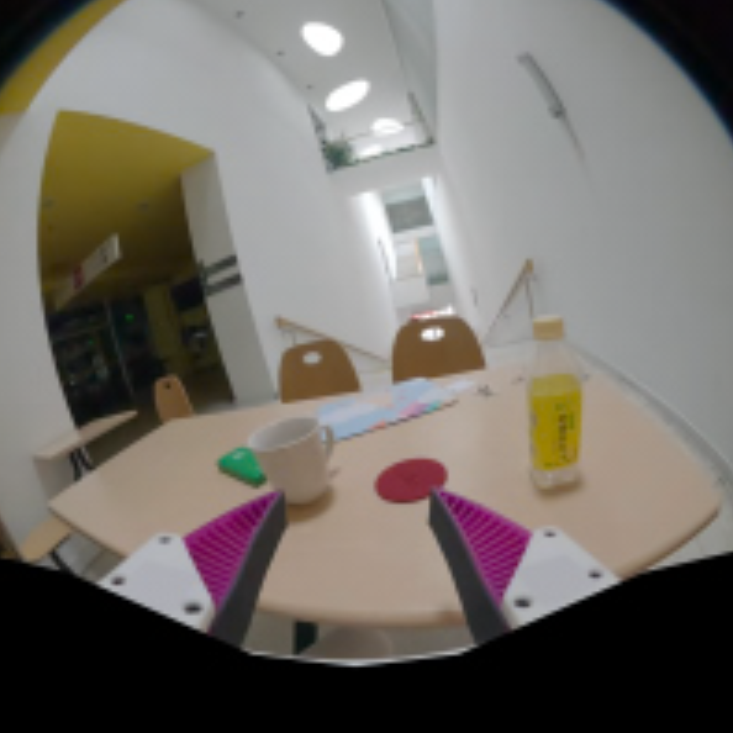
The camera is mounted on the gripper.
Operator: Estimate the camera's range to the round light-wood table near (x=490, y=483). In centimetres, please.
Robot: About 32.8 cm.
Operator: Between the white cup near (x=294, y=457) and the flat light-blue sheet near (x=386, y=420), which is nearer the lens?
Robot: The white cup is the nearer one.
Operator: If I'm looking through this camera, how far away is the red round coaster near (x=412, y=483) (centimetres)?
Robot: The camera is 37.1 cm from the red round coaster near (x=412, y=483).
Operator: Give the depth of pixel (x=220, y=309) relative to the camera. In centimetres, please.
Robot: The camera is 376.0 cm from pixel (x=220, y=309).
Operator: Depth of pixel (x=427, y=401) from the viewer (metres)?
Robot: Roughly 0.613 m from the viewpoint.
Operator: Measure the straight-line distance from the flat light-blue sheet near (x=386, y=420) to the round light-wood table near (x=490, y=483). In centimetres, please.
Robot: I'd say 27.2 cm.
